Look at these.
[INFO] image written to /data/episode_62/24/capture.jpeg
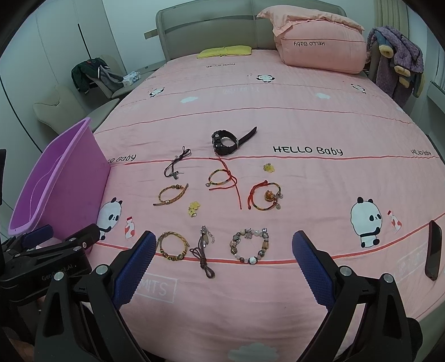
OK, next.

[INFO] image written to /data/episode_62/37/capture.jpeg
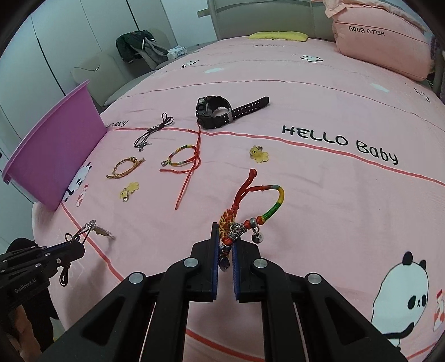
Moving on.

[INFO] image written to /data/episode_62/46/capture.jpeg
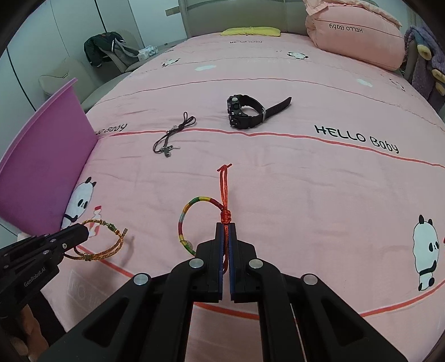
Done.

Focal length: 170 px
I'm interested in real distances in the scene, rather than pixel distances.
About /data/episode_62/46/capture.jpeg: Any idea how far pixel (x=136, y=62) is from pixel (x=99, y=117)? Looks like 1.05 m.
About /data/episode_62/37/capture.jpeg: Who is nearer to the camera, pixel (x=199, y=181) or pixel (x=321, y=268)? Pixel (x=321, y=268) sits closer.
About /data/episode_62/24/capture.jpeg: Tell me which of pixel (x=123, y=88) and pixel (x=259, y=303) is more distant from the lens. I'd go with pixel (x=123, y=88).
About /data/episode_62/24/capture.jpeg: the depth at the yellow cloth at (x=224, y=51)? Roughly 1.20 m from the viewpoint.
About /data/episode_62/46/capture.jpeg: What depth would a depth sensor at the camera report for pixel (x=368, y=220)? Its depth is about 0.15 m.
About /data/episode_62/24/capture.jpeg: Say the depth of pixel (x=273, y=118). Close to 0.51 m.
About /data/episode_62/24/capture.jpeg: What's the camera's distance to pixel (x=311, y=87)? Pixel (x=311, y=87) sits about 0.66 m away.
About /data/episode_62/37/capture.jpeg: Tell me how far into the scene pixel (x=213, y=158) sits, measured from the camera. Roughly 0.23 m.
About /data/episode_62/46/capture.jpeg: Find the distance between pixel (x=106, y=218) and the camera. 0.21 m, roughly.
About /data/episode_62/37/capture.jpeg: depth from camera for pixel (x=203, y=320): Roughly 0.11 m from the viewpoint.
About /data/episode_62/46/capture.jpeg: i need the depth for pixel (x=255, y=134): The depth is 0.27 m.
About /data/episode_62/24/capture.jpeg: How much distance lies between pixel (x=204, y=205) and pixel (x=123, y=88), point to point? About 1.49 m, straight-line.
